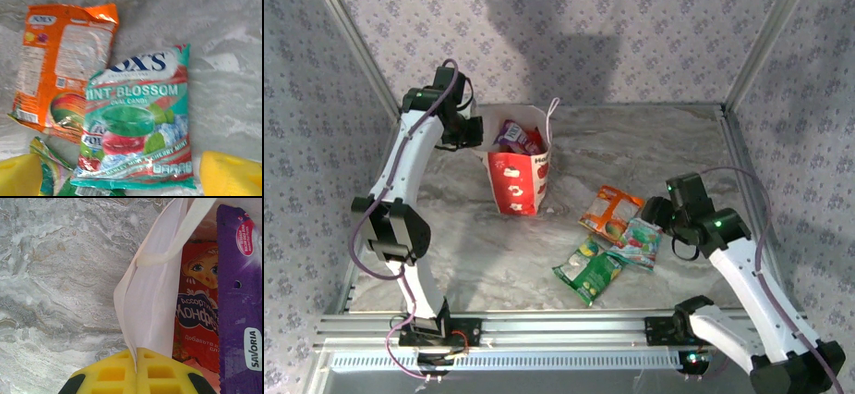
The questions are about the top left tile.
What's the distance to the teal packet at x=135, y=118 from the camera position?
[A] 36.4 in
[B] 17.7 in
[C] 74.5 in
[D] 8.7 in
D

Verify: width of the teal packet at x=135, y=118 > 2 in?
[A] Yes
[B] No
A

